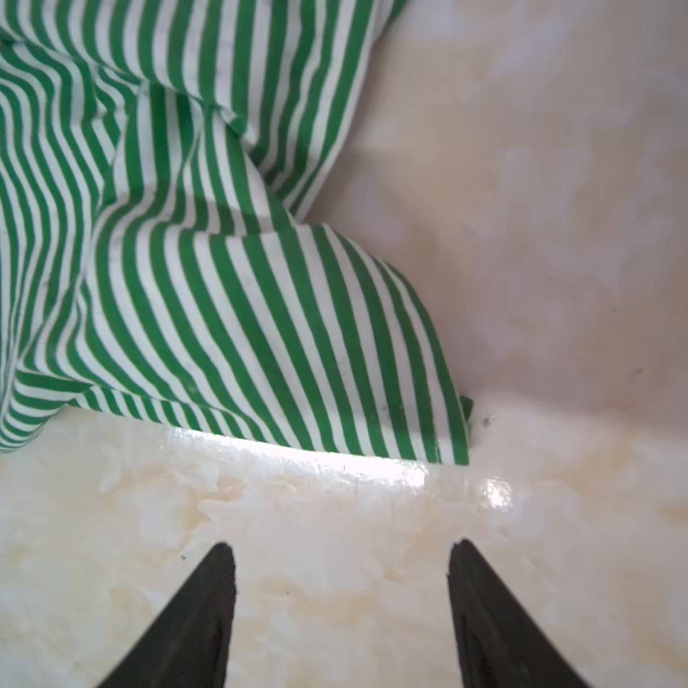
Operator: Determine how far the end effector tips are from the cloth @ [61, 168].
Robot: 17.1 centimeters.
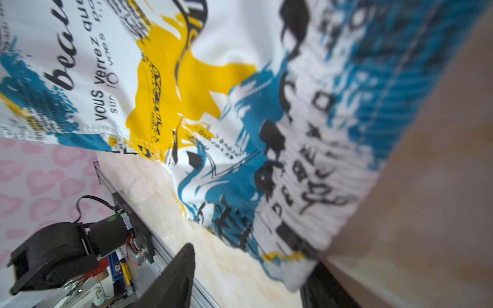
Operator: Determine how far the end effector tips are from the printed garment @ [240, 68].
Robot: 8.7 centimeters.
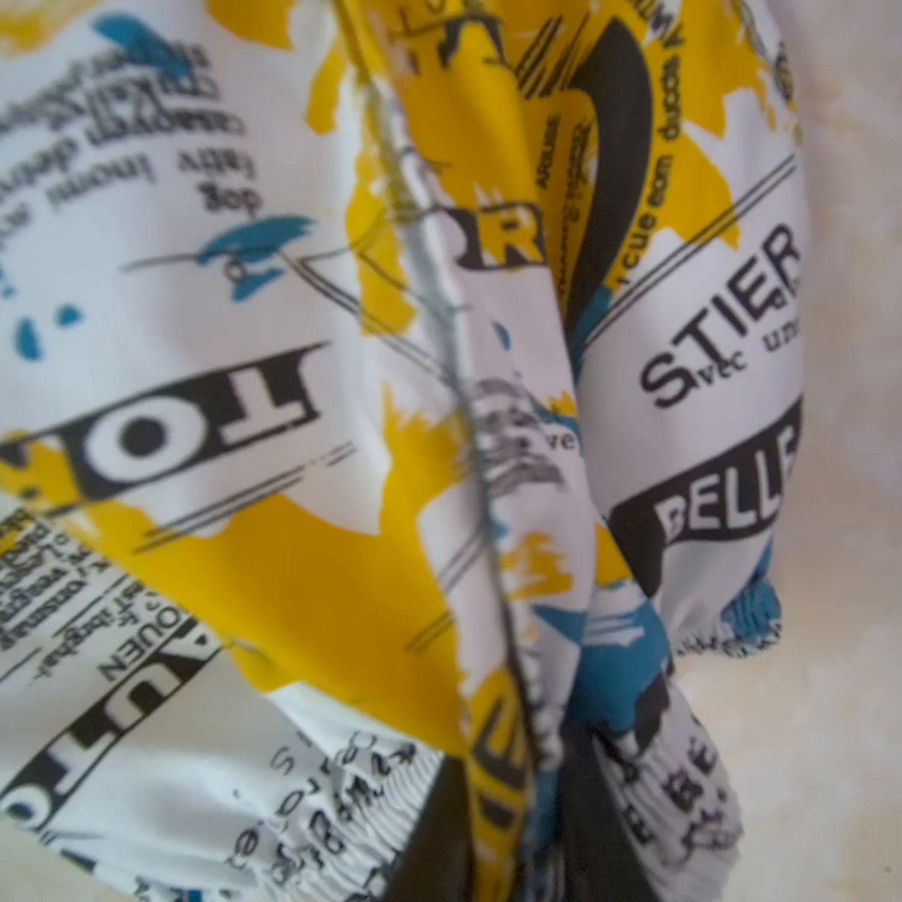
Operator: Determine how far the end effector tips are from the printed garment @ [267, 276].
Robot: 8.3 centimeters.
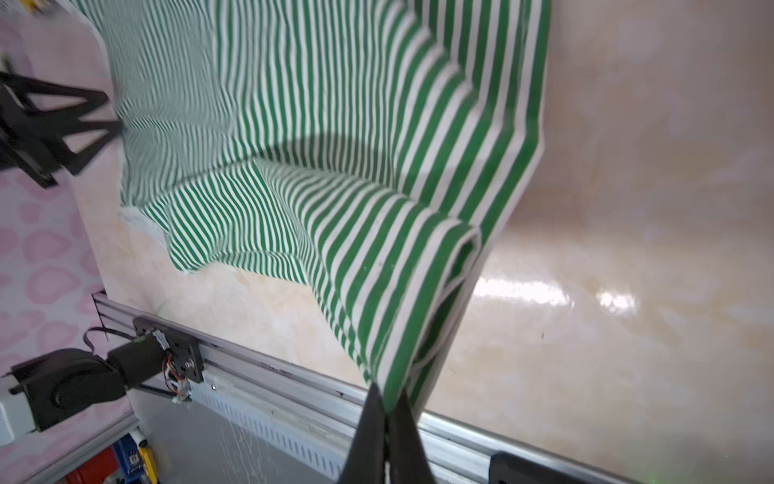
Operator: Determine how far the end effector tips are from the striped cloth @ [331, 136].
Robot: 15.7 centimeters.
